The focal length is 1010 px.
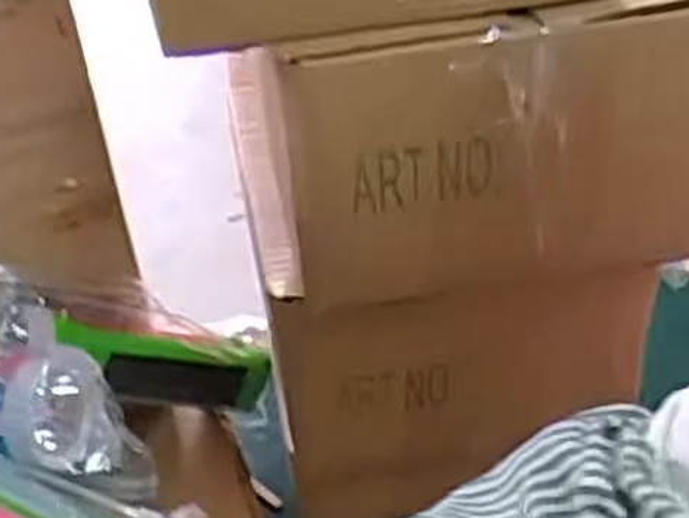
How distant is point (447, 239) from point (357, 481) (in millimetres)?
165

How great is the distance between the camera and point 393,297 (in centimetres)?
42.3

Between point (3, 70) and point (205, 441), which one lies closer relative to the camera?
point (3, 70)

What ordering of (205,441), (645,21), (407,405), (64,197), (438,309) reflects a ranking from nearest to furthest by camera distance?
(645,21), (438,309), (407,405), (64,197), (205,441)

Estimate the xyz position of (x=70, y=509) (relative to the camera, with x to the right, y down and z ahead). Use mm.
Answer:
(-125, 114, 456)

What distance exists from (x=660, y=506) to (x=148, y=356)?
43.3 centimetres

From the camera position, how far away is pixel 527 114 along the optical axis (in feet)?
1.26

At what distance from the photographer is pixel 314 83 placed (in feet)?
1.21

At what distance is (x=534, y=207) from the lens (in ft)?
1.35

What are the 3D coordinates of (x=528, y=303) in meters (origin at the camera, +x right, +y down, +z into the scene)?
(0.079, 0.019, 0.436)

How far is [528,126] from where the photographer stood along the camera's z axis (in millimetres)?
377

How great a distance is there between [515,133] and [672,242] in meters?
0.10

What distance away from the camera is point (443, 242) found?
1.321 ft

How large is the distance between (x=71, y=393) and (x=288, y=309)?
0.449ft

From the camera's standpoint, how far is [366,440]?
49.2 centimetres

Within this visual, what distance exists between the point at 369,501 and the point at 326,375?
0.09 metres

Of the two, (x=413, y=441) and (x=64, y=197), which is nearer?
(x=413, y=441)

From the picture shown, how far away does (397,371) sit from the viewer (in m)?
0.46

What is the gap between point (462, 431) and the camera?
495 millimetres

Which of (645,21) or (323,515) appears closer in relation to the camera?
(645,21)

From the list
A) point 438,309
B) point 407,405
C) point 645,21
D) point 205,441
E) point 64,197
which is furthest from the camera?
point 205,441

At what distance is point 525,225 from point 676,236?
2.54 inches

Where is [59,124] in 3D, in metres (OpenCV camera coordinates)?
(-0.154, -0.073, 0.543)
